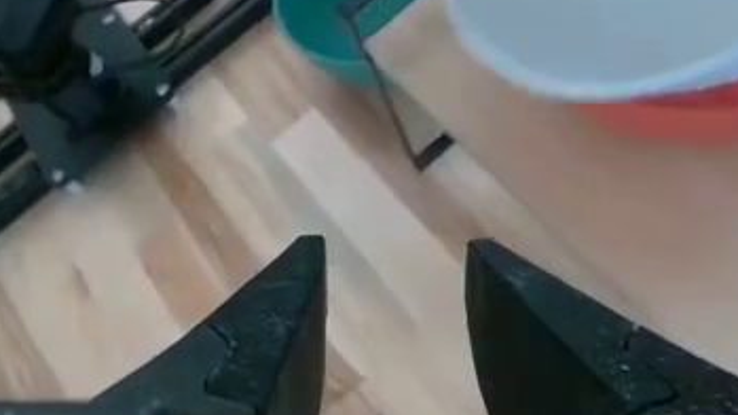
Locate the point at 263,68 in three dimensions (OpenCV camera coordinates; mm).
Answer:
(-88, -115, 556)

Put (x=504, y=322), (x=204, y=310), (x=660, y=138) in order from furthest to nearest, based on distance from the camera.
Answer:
1. (x=204, y=310)
2. (x=660, y=138)
3. (x=504, y=322)

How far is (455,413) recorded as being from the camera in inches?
2.90

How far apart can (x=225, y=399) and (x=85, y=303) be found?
1.639 feet

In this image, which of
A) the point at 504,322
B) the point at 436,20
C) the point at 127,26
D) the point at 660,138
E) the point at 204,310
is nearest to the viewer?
the point at 504,322

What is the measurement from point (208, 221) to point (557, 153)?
29.6 cm

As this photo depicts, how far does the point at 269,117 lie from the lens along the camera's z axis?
0.535 m

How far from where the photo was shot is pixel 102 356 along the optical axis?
0.492 meters

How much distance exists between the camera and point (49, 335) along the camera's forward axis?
0.510m

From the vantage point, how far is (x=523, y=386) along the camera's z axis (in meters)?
0.063

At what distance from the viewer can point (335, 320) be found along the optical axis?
0.076 metres

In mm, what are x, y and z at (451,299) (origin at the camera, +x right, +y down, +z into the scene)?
(9, 11, 82)

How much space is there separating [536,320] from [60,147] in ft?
1.784

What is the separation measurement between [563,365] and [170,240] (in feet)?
1.573

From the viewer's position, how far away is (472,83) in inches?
12.72

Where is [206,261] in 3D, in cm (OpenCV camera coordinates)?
(-11.9, 3.9, 50.0)

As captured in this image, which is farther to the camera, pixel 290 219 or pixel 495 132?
pixel 290 219

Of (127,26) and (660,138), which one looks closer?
(660,138)

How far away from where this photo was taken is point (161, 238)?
0.518 metres

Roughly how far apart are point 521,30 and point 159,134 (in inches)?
15.58

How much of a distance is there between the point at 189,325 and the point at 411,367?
1.365 feet

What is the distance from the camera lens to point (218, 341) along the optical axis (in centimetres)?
7.1

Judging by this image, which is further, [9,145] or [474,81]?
[9,145]
